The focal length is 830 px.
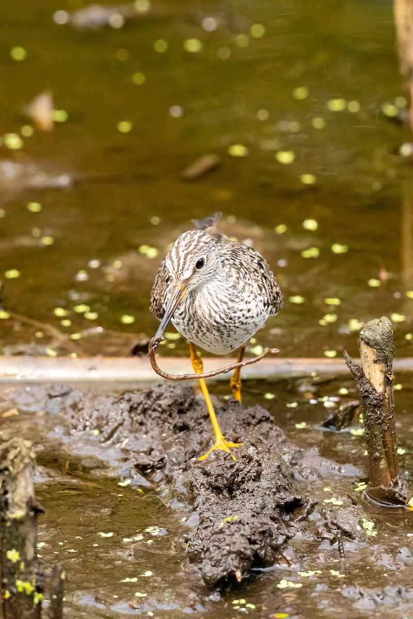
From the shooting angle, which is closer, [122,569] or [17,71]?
[122,569]

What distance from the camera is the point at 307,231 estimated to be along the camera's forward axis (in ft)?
32.2

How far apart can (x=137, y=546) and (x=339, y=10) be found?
13733mm

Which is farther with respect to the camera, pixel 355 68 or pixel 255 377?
pixel 355 68

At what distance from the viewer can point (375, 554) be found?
511cm

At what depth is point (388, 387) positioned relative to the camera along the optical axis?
537cm

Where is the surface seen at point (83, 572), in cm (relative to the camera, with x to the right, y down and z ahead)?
(-74, 159, 499)

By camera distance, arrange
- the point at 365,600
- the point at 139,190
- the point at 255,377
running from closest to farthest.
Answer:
the point at 365,600 → the point at 255,377 → the point at 139,190

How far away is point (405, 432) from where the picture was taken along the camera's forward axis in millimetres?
6461

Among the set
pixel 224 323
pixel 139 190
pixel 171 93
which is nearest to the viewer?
pixel 224 323

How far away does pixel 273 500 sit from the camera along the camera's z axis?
535 centimetres

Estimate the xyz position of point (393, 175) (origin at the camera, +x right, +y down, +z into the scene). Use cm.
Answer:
(249, -179, 1100)

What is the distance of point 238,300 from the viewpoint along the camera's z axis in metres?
5.89

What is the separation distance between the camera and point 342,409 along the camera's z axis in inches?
257

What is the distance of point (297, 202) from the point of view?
10508 mm

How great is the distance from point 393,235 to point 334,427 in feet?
12.6

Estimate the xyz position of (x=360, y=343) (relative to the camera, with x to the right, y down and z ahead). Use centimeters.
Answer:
(98, 22, 529)

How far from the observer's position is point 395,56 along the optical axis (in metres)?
14.4

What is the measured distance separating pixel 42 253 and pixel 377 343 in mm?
5240

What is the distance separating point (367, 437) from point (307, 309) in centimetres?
288

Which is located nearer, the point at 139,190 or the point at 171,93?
the point at 139,190

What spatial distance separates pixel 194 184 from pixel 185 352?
384 centimetres

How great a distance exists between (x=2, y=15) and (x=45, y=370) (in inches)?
462
